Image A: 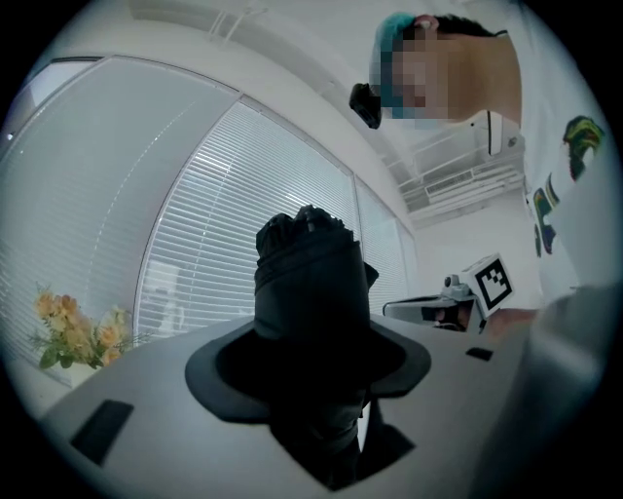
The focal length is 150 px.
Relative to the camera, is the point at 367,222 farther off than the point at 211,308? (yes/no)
Yes.
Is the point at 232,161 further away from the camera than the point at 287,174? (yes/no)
No.
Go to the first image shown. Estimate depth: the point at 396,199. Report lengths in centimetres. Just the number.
225.9
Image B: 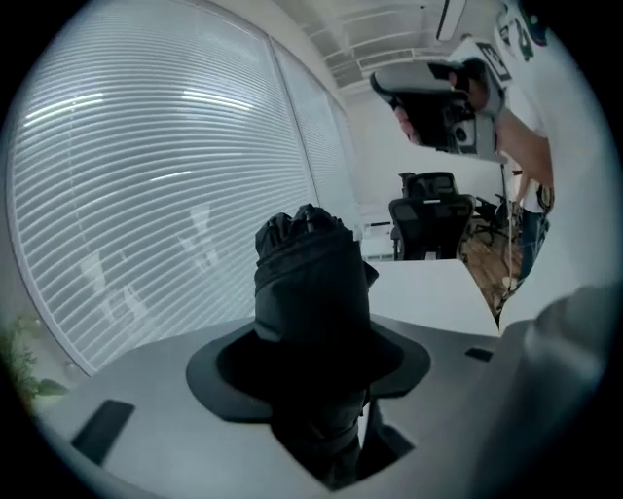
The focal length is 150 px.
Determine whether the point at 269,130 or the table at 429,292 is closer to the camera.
table at 429,292
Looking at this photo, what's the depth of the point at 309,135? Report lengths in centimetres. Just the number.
82.0
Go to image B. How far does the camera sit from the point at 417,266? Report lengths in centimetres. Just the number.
39.4
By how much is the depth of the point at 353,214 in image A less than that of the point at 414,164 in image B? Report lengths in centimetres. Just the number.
99.6
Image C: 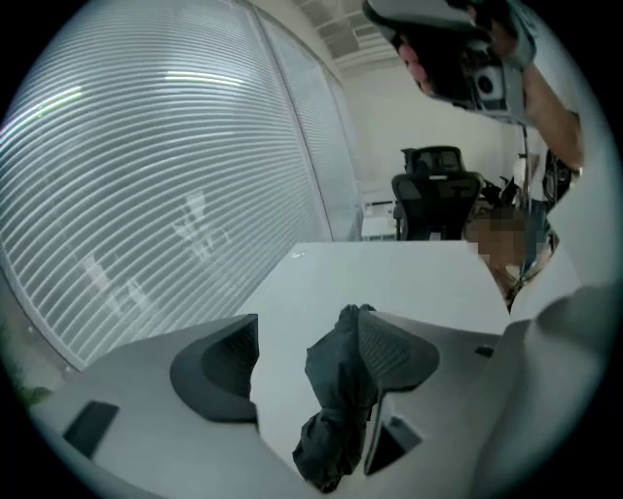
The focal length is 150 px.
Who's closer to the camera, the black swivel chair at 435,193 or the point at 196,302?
point at 196,302
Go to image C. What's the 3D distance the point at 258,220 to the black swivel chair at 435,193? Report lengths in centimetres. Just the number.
93.3
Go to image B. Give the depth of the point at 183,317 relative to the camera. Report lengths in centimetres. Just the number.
26.5
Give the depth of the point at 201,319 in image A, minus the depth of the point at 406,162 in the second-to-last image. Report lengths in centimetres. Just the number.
-176.4
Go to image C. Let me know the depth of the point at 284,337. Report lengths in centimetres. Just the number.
26.2
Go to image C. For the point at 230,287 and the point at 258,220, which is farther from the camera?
point at 258,220
